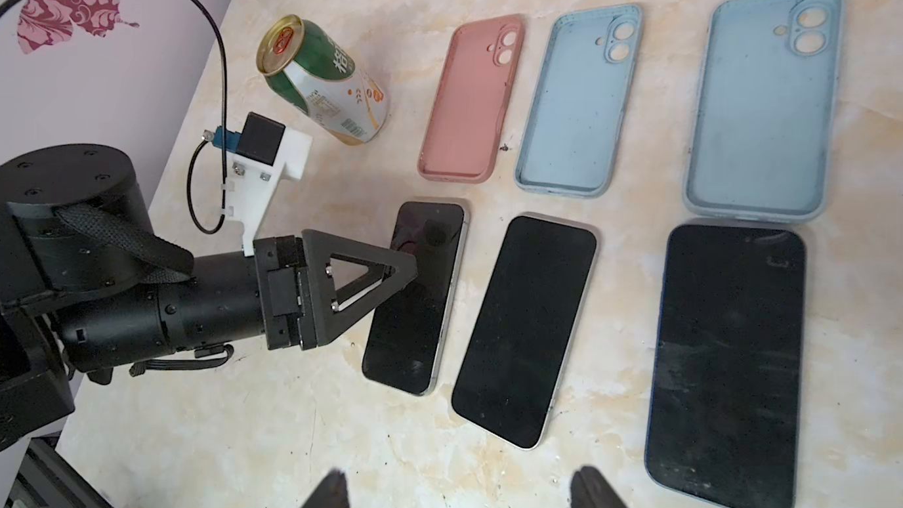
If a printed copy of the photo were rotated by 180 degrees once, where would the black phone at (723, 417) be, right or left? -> Left
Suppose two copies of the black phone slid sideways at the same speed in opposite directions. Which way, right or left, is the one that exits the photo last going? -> Left
